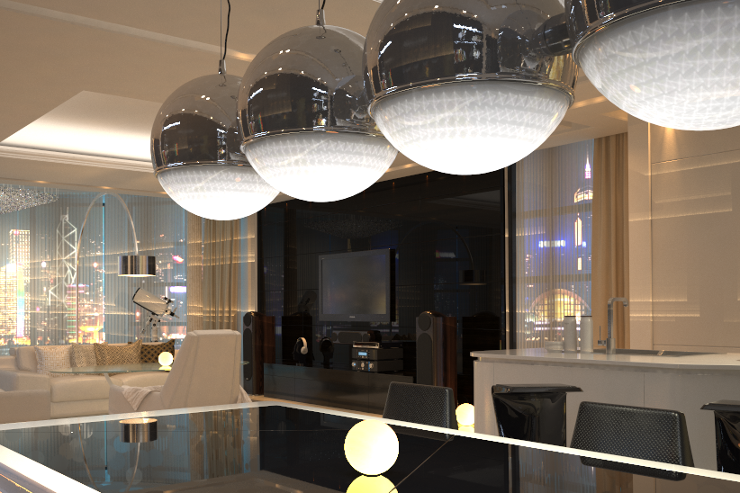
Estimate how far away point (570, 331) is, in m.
4.498
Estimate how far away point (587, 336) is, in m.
4.413
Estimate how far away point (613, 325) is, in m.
4.353
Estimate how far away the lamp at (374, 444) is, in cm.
184.3
